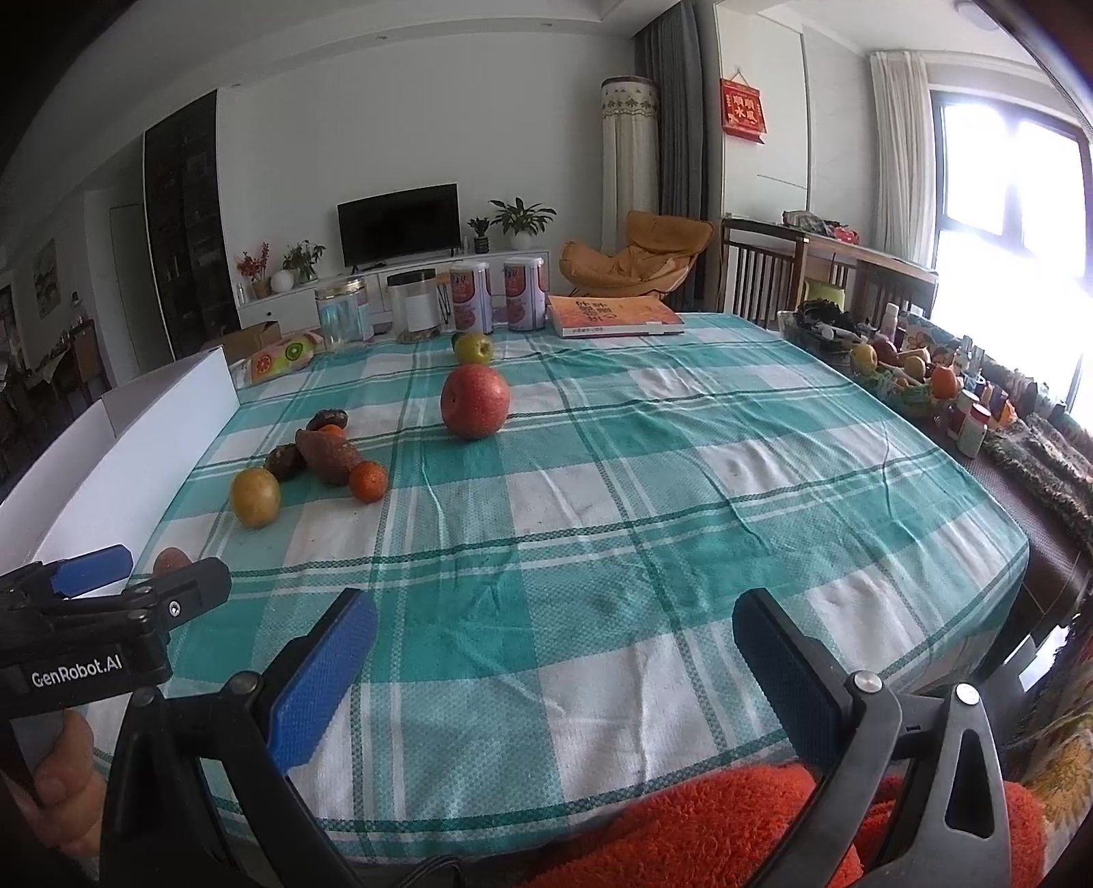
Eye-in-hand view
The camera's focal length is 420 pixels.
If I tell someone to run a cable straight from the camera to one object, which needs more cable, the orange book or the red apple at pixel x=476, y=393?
The orange book
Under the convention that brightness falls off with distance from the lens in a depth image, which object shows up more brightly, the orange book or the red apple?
The red apple
